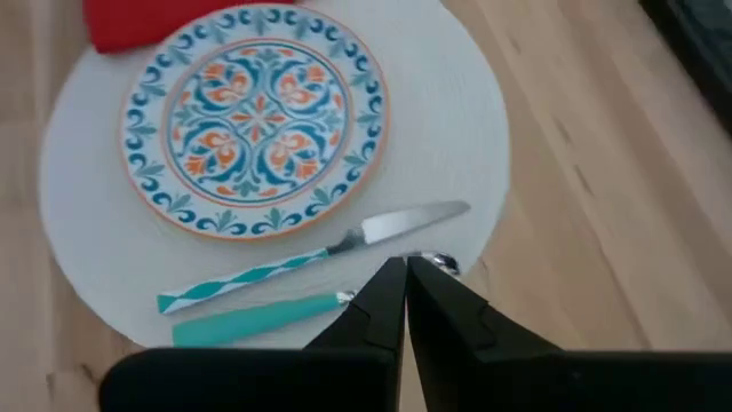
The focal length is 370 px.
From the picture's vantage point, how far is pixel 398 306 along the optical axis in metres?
0.072

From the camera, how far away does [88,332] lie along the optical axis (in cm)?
25.1

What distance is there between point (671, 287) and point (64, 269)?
43.4cm

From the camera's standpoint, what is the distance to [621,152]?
0.289 m

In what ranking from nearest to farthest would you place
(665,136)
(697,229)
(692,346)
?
(692,346), (697,229), (665,136)

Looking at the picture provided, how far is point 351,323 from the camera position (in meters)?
0.064

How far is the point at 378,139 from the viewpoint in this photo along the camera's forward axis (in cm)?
27.2

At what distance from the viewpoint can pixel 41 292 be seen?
25.9 centimetres

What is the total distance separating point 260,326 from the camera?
24.1cm

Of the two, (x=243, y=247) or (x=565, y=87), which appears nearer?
(x=243, y=247)

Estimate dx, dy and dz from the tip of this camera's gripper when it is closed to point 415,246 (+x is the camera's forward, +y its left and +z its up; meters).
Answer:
(0.156, -0.024, -0.009)

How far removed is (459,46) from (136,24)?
0.282 metres

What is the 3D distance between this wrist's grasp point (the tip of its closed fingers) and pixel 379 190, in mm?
172

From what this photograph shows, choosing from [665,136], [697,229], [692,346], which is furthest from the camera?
[665,136]

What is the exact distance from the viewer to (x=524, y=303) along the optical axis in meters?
0.256

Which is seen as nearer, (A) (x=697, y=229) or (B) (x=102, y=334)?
(B) (x=102, y=334)

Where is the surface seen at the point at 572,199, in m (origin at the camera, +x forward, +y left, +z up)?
(0.278, -0.155, 0.007)

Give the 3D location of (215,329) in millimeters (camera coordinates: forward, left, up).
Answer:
(239, 99, -78)

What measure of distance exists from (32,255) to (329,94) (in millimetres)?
251

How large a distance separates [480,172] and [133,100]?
0.276 metres

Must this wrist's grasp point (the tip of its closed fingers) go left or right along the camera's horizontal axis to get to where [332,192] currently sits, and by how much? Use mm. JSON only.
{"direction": "left", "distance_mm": 36}

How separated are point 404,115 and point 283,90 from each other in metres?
0.100

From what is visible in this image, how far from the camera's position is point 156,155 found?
0.909ft

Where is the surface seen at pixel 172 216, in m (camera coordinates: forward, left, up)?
(0.254, 0.136, -0.005)

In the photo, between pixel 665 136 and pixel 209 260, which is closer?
pixel 209 260

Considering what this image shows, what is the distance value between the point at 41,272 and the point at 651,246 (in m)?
0.444

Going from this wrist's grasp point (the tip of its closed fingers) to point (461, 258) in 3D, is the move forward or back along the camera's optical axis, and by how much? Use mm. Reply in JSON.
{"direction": "forward", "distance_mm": 154}
